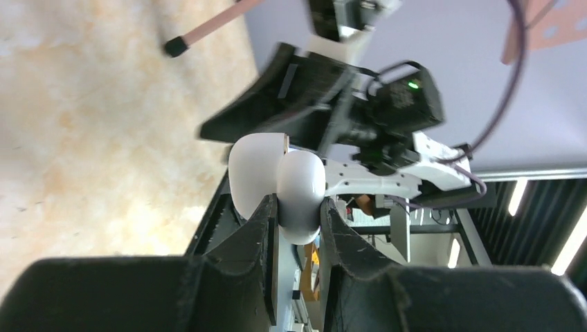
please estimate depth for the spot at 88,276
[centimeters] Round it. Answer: 3 centimeters
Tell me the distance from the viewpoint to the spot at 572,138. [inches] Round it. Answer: 31 inches
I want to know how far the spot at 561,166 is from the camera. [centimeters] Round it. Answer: 85 centimeters
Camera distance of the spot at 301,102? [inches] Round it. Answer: 10 inches
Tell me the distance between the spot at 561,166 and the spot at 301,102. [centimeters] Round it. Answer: 97 centimeters
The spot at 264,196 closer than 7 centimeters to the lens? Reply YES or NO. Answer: NO
